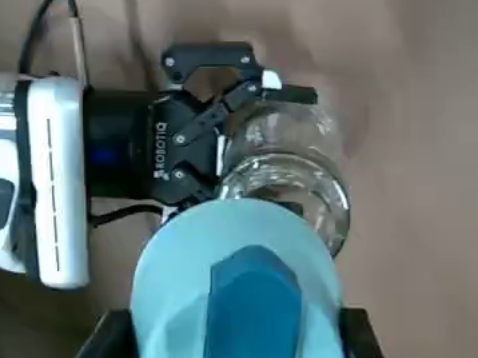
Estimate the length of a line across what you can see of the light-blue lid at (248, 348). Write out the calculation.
Physical span ≈ 2.1 cm
Edge pixels: (205, 344), (296, 353)
Span in the image = √((296 - 205)² + (353 - 344)²) = 91 px
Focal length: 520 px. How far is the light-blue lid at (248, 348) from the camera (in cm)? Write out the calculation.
Distance from the camera = focal length · physical span / span in the image = 520 · 2.1 / 91 = 12.0 cm
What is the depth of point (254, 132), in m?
0.30
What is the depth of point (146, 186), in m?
0.35
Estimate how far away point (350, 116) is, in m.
0.39
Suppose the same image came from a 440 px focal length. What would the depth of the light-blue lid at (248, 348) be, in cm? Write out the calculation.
Distance from the camera = focal length · physical span / span in the image = 440 · 2.1 / 91 = 10.2 cm
